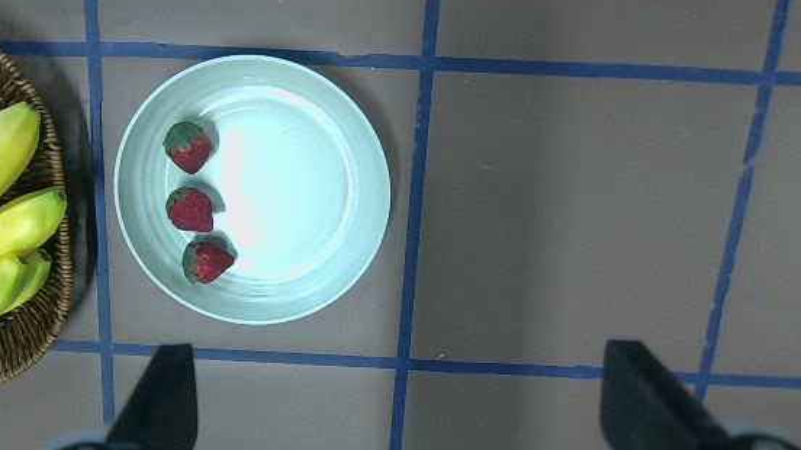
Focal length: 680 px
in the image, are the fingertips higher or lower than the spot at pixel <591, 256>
lower
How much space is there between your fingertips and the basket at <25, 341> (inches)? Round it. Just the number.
17
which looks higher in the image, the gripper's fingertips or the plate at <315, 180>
the plate at <315, 180>
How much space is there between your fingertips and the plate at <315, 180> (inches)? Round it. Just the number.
14
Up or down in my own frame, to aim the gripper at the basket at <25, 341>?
down
